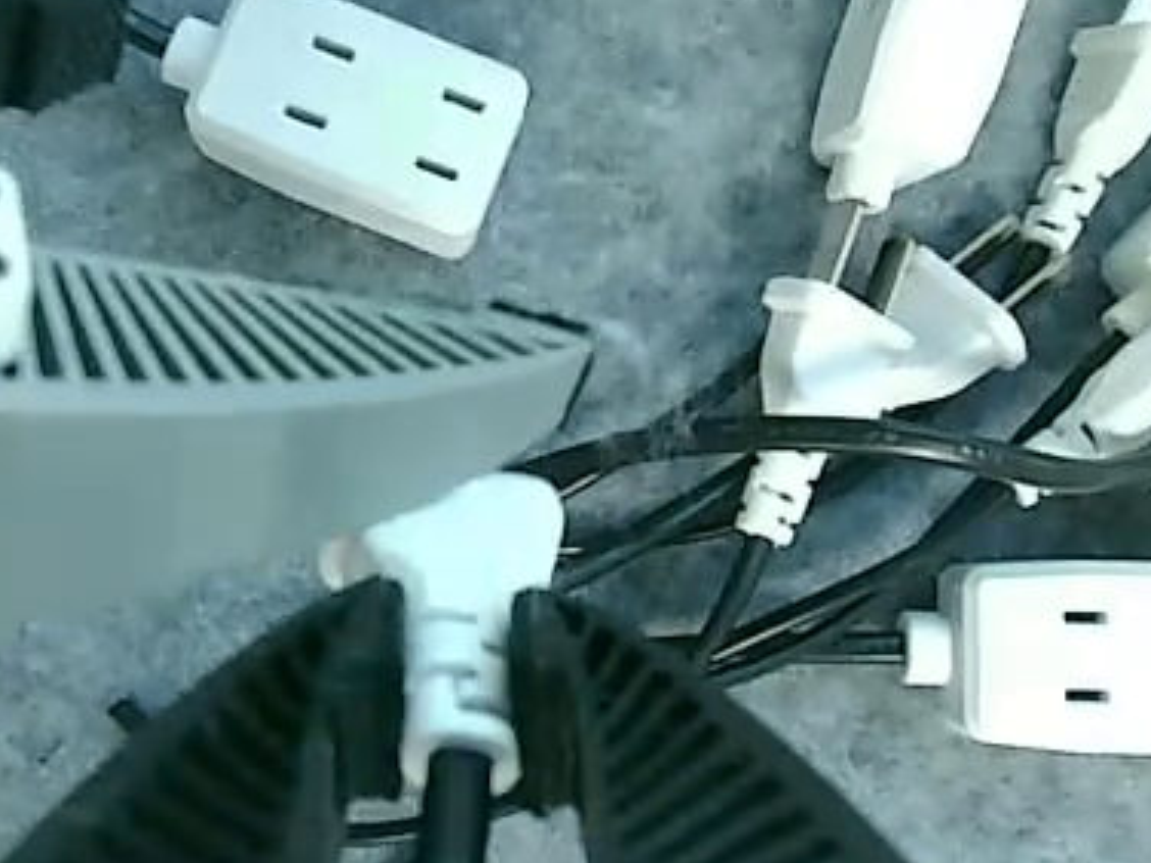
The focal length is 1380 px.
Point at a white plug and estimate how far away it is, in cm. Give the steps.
Position in the image: (332, 105)
Opposite edges: (173, 42), (500, 171)
Apparent size = sqrt((500 - 173)**2 + (171 - 42)**2) = 352 px
Physical size ~ 5.6 cm
Depth = focal length * physical size / apparent size = 1380 * 5.6 / 352 = 22.0 cm
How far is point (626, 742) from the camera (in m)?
0.11
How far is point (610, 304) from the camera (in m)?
0.24
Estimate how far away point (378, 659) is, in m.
0.12
